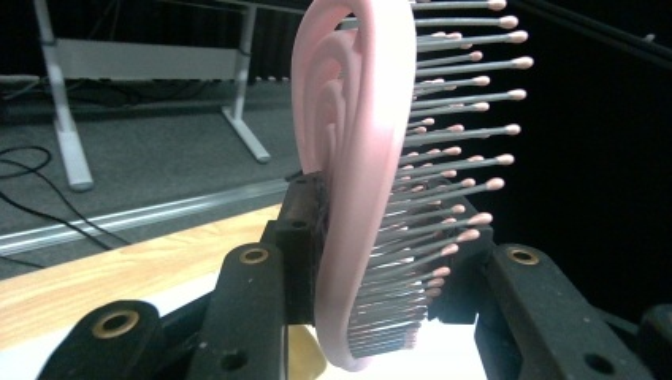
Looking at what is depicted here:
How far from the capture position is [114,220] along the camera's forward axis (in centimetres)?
118.5

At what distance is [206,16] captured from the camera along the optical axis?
1.57 meters

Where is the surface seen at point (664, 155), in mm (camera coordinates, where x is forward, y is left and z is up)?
(683, -657, 69)

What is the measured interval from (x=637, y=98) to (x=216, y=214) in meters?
1.29

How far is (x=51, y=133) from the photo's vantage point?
142.0cm

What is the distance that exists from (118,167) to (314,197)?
1556mm

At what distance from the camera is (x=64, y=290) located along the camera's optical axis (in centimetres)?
37.7

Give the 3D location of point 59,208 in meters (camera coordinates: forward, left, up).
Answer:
(1.163, 0.944, -0.061)

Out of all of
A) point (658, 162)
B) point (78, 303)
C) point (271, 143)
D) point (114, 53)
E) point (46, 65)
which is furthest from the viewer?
point (271, 143)

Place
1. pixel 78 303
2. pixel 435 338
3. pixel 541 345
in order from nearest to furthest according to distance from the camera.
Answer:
pixel 541 345 < pixel 78 303 < pixel 435 338

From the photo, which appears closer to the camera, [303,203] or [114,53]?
[303,203]

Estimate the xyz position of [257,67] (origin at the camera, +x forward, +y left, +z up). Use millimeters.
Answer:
(2253, 516, 809)

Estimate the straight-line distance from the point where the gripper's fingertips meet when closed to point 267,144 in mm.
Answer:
1747

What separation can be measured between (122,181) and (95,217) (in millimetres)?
202

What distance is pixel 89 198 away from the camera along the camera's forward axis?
1223 millimetres

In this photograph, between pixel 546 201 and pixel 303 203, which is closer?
pixel 303 203

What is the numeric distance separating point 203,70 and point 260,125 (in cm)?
43.1

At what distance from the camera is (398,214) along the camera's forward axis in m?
0.08

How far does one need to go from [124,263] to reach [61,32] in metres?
1.38

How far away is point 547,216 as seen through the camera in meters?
0.83

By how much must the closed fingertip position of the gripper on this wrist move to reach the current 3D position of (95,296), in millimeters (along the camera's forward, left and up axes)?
(267, 278, -112)

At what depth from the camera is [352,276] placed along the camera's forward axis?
67 mm

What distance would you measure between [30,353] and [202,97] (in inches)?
73.67

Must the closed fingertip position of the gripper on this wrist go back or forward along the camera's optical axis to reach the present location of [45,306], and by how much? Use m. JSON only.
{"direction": "forward", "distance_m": 0.245}

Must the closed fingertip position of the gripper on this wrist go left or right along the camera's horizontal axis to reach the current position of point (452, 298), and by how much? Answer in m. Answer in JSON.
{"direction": "right", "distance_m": 0.019}

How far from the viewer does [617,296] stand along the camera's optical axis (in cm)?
77.5
